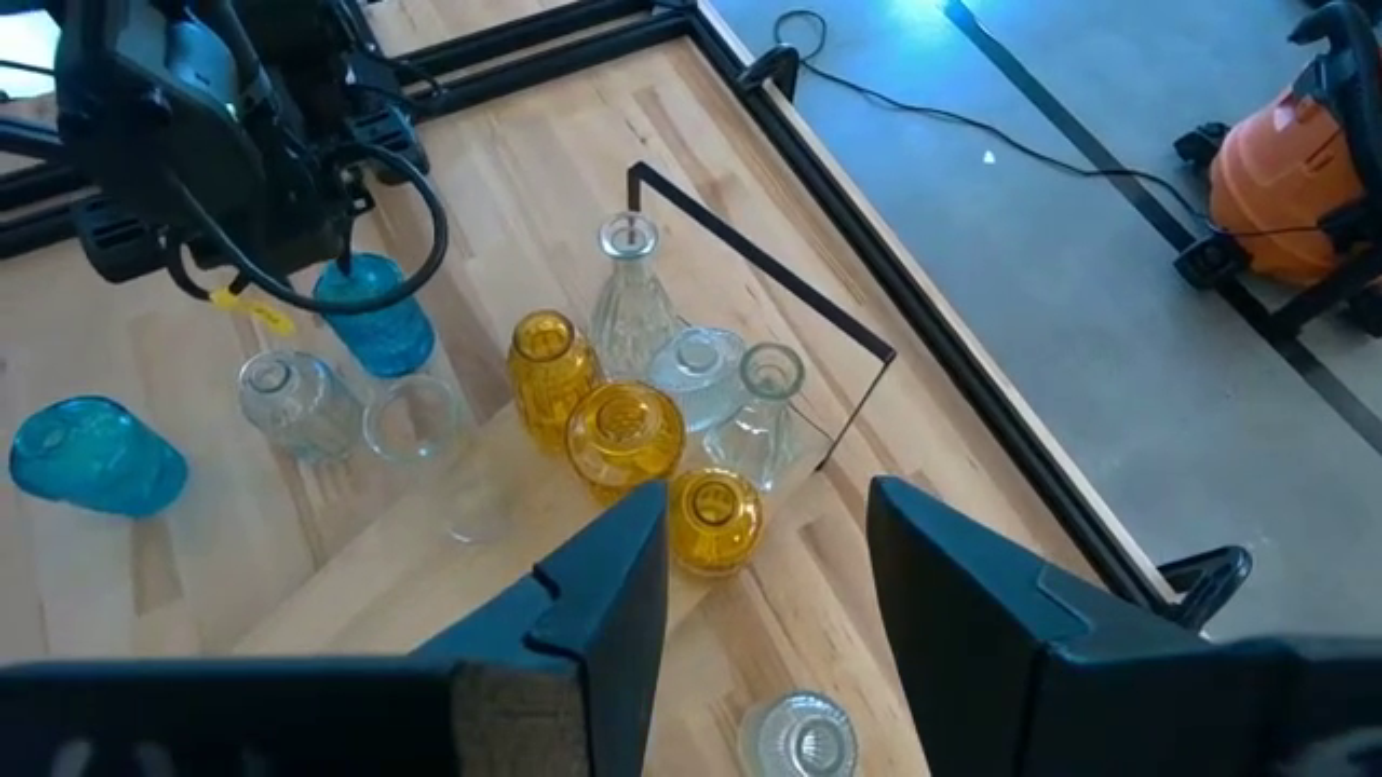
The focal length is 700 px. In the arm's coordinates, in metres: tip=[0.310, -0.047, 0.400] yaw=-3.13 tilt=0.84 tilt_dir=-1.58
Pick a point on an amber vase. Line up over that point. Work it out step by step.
Amber vase: at (553, 365)
Spot straight below the gripper: (707, 693)
Gap right in the image ≈ -0.094 m
Gap up in the image ≈ 0.168 m
Image right, in the arm's axes = (cos(yaw), sin(yaw)) = (cos(-3.13), sin(-3.13)) = (-1.000, -0.012)
Image up, in the arm's axes = (-sin(yaw), cos(yaw)) = (0.012, -1.000)
Move = gap right * image right + gap up * image up = -0.094 * (-1.000, -0.012) + 0.168 * (0.012, -1.000) = (0.096, -0.167) m
New position = tip + move = (0.310, -0.047) + (0.096, -0.167) = (0.406, -0.214) m
Length of the move = sqrt(0.096^2 + (-0.167)^2) = 0.193 m
Lined up before the move (within 0.02 m)? 0.193 >= 0.02, so no
